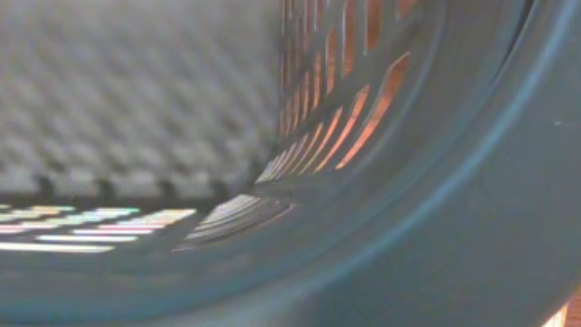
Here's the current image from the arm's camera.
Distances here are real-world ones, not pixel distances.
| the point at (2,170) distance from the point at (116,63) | 9cm |
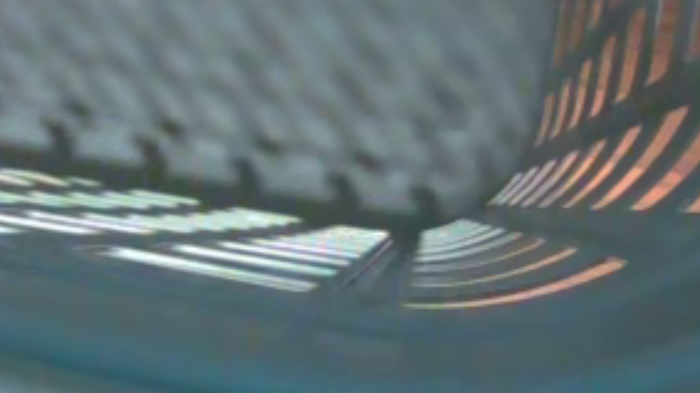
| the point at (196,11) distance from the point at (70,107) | 6cm |
